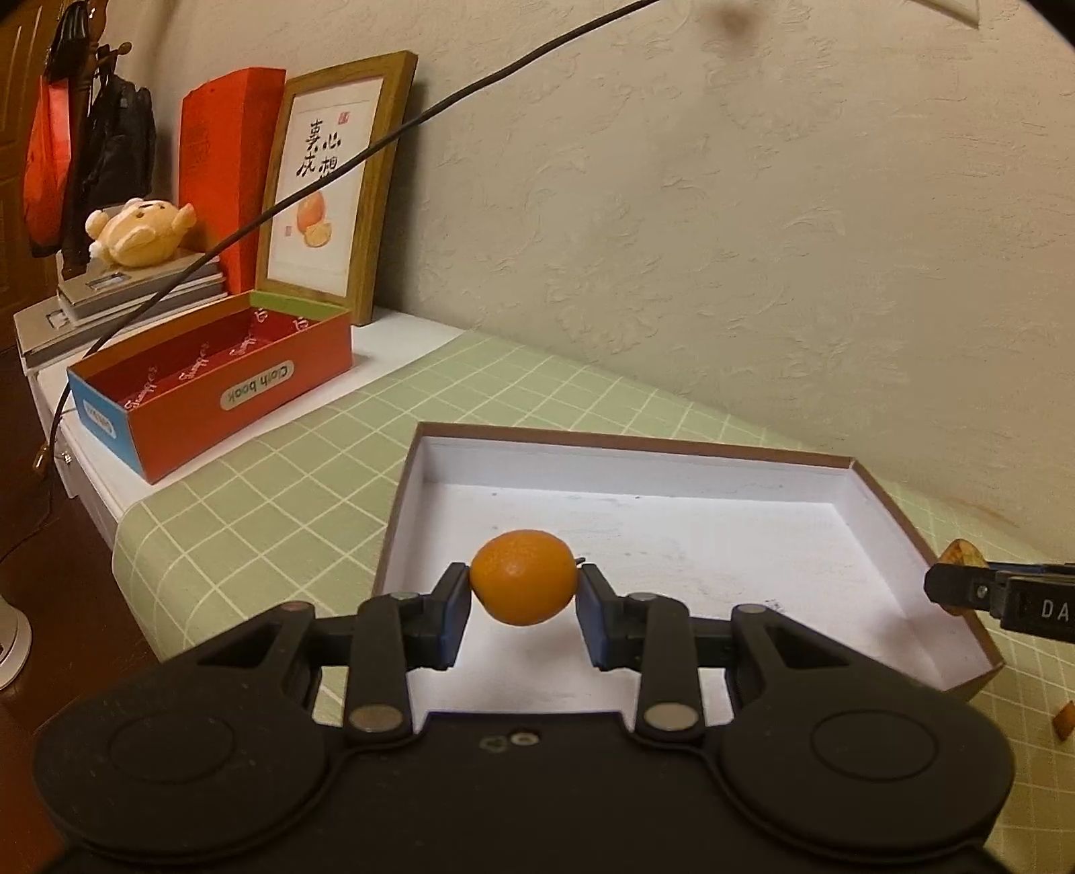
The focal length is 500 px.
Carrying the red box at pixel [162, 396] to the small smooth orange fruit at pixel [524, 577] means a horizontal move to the right in the frame.
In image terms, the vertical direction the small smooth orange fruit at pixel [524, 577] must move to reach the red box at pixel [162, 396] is up.
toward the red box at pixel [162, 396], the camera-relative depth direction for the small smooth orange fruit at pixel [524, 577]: farther
